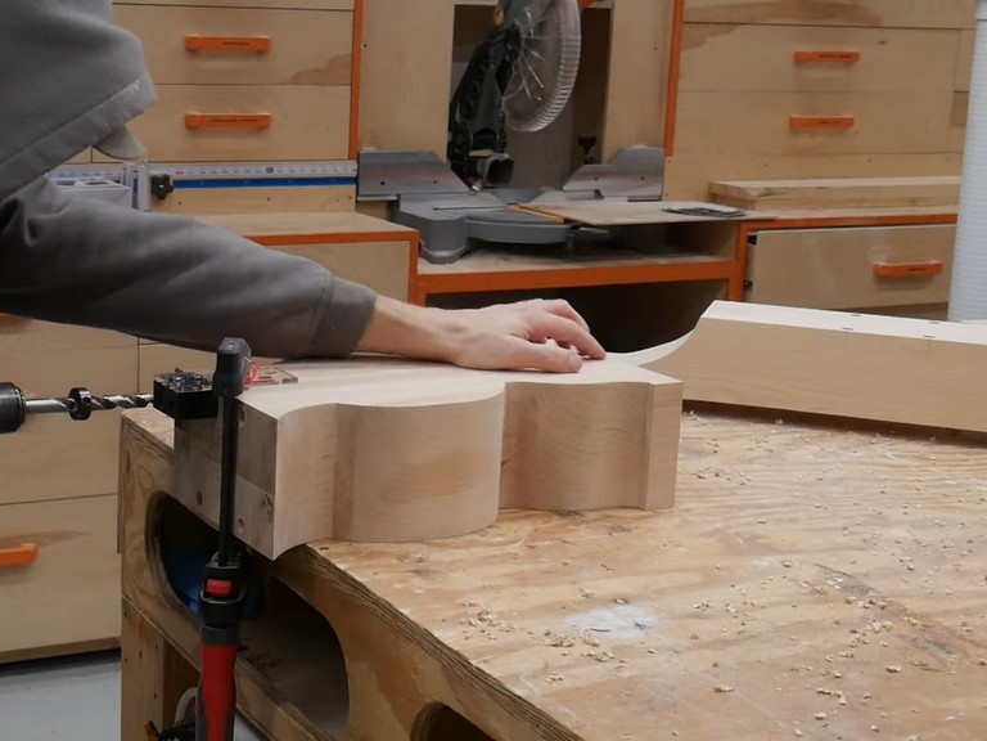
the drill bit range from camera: 1.62 meters
